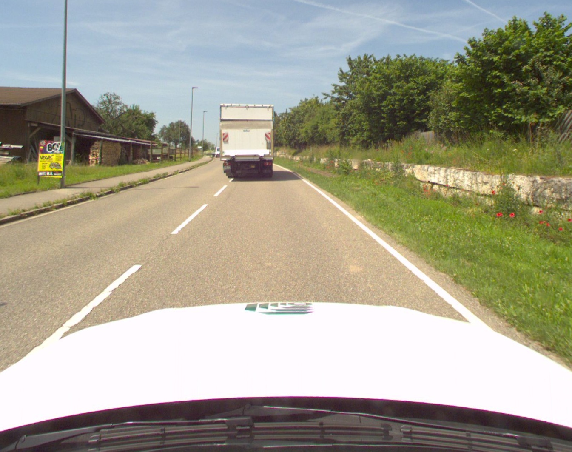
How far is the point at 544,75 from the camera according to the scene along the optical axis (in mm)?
11155

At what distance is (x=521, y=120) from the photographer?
11148 mm

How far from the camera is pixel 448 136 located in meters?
16.9

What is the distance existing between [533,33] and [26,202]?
15.1 m

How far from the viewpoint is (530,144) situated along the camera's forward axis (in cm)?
1087

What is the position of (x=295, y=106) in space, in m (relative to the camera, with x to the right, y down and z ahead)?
(1.40, -17.01, 57.75)

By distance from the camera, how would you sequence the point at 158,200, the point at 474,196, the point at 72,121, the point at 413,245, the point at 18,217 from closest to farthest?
the point at 413,245
the point at 18,217
the point at 474,196
the point at 158,200
the point at 72,121

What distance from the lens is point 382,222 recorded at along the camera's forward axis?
8251 mm

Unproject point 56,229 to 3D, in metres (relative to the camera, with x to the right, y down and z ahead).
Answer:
(-4.33, 0.05, 7.80)

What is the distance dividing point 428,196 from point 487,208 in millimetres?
2769

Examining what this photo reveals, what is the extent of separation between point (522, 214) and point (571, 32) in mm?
7367

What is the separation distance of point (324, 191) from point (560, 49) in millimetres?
8247

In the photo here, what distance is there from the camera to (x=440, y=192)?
1208cm

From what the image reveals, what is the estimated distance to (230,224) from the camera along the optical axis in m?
8.44

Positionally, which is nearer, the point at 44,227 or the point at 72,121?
the point at 44,227

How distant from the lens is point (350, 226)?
8.14 metres

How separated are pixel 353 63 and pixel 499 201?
85.6 ft

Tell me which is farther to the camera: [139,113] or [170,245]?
[139,113]

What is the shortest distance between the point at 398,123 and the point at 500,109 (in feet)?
29.7

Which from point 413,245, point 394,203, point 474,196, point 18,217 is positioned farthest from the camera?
point 394,203

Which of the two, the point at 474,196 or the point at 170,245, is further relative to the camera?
the point at 474,196

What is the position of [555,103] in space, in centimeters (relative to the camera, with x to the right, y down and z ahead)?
(710, -319, 1071)

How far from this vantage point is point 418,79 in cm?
2051
